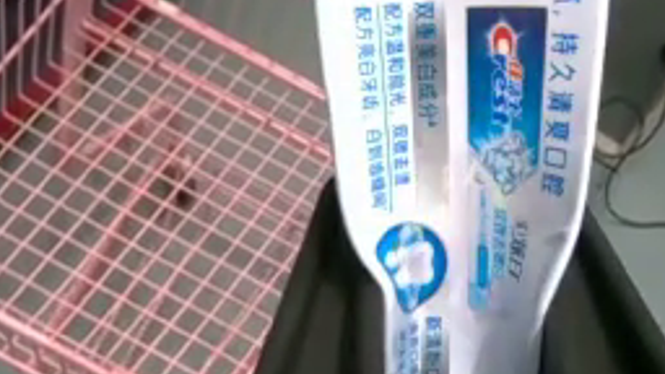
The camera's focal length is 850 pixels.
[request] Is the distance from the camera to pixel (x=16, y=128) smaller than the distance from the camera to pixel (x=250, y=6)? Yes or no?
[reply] Yes
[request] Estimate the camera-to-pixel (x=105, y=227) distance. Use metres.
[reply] 1.35 m.
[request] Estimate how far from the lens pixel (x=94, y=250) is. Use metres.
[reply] The depth is 1.33 m.
